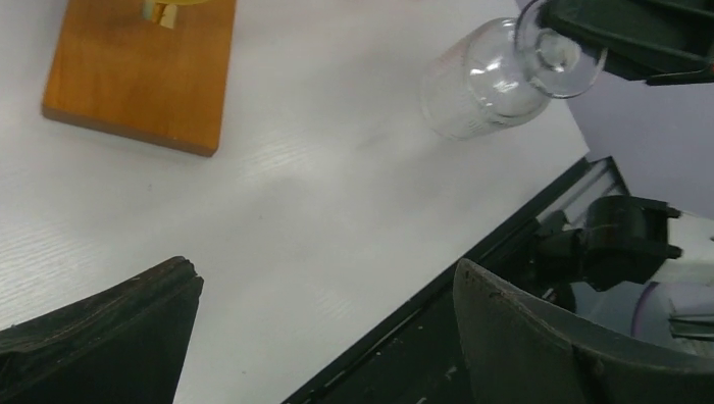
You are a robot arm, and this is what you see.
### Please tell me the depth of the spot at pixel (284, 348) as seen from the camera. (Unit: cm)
About 35.3 cm

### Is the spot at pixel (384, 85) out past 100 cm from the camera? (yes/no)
No

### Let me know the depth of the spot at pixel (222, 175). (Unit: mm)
About 363 mm

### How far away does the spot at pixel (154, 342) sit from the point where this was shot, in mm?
About 111 mm

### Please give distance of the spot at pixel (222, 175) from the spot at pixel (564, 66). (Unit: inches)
About 10.2 in

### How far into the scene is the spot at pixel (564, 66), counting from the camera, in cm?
About 24.3 cm

